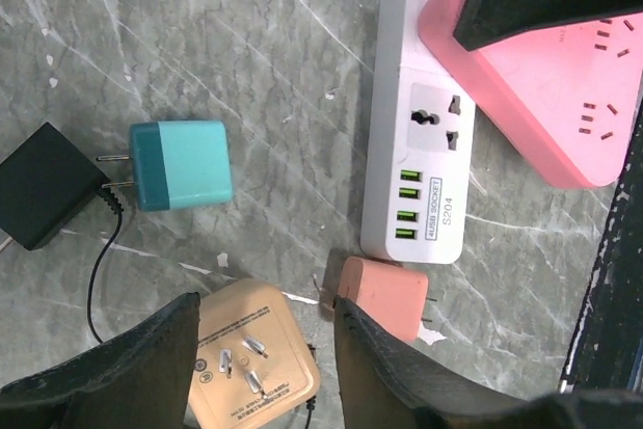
After a horizontal flip of the picture, would the black plug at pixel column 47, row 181 sit further to the right or left than the white power strip at pixel column 423, row 108? right
Relative to the black plug, is the camera's pointing error a rightward one? yes
With image x growing to the right, if the target is the pink power strip at pixel column 552, row 80 and the gripper is at the white power strip at pixel column 423, row 108, is the error (target x minus gripper x) positive or negative? positive
Would pushing the pink power strip at pixel column 552, row 80 to the right, as seen from the camera, move it toward the tan cube adapter at pixel column 256, row 373? no
